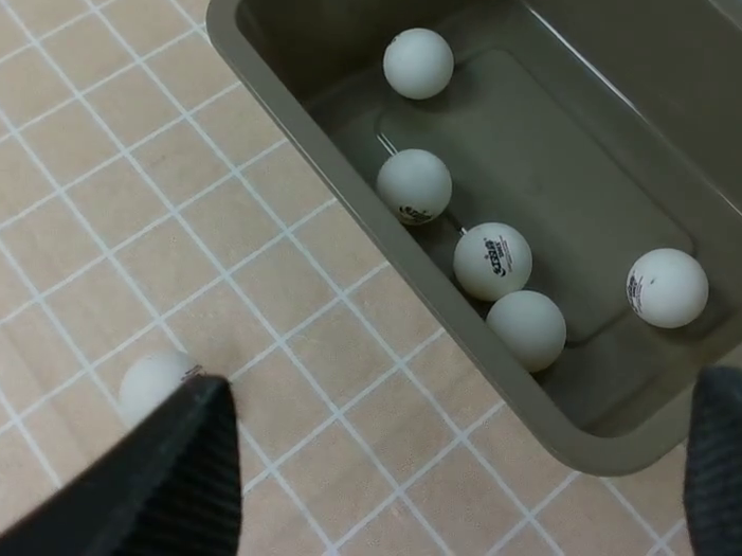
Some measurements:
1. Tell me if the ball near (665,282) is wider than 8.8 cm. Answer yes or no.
No
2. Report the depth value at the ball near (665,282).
About 46.9 cm
